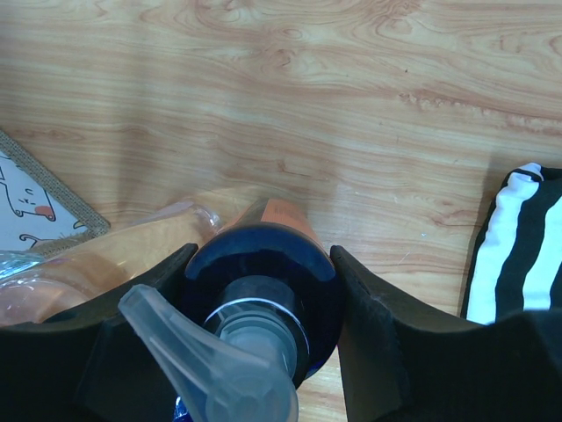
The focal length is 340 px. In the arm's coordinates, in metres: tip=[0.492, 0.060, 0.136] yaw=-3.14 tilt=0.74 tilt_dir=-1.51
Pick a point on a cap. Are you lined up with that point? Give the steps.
Cap: pixel (254, 375)
Spot straight below the gripper: (263, 253)
Offset right in the picture ≈ 0.005 m, ignoring height (the point only appears left of the landing spot because of the viewpoint)
Offset up in the picture ≈ -0.004 m
Picture right, in the arm's axes = (cos(yaw), sin(yaw)) = (cos(-3.14), sin(-3.14)) = (-1.000, -0.002)
Picture up, in the arm's axes = (-sin(yaw), cos(yaw)) = (0.002, -1.000)
Move = offset right × picture right + offset up × picture up = 0.005 × (-1.000, -0.002) + (-0.004) × (0.002, -1.000) = (-0.005, 0.004) m
Goal = tip + move = (0.492, 0.060) + (-0.005, 0.004) = (0.487, 0.064) m
Length of the move = √((-0.005)² + 0.004²) = 0.006 m
Lined up (within 0.02 m)? 0.006 < 0.02, so yes
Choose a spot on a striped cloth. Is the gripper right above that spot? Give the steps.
Striped cloth: pixel (517, 255)
Spot straight below the gripper: (263, 253)
Offset right in the picture ≈ 0.170 m
Offset up in the picture ≈ -0.022 m
Picture right, in the arm's axes = (cos(yaw), sin(yaw)) = (cos(-3.14), sin(-3.14)) = (-1.000, -0.002)
Picture up, in the arm's axes = (-sin(yaw), cos(yaw)) = (0.002, -1.000)
Move = offset right × picture right + offset up × picture up = 0.170 × (-1.000, -0.002) + (-0.022) × (0.002, -1.000) = (-0.170, 0.022) m
Goal = tip + move = (0.492, 0.060) + (-0.170, 0.022) = (0.322, 0.082) m
Length of the move = √((-0.170)² + 0.022²) = 0.171 m
Lined up (within 0.02 m)? 0.171 ≥ 0.02, so no
